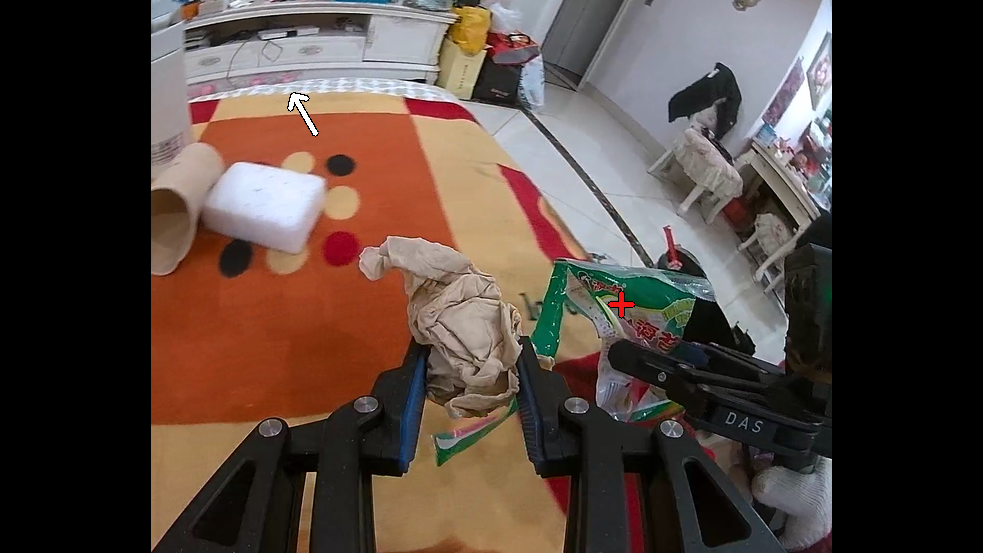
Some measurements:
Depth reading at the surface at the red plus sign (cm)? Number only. 17.6
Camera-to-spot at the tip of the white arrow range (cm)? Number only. 31.2
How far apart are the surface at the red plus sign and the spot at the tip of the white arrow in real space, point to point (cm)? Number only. 43.8
